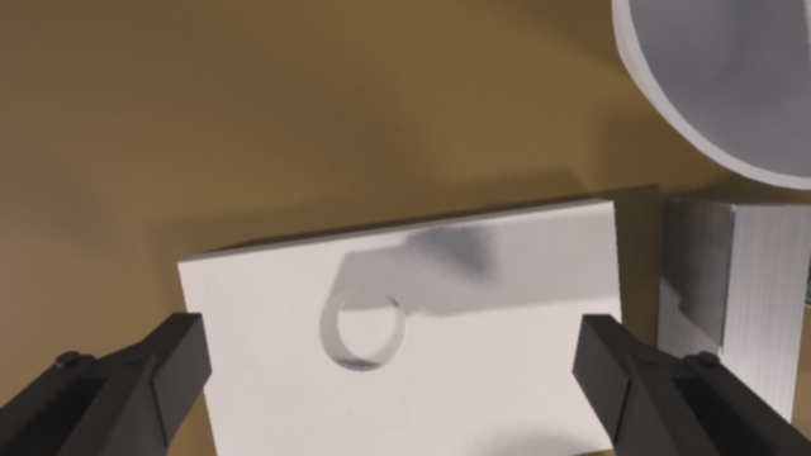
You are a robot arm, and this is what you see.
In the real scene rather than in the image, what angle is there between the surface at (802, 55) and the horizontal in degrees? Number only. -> 60
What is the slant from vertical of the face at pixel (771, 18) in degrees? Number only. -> 31
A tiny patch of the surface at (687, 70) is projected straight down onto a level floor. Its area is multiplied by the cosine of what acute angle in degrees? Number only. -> 0
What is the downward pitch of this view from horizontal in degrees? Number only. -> 82
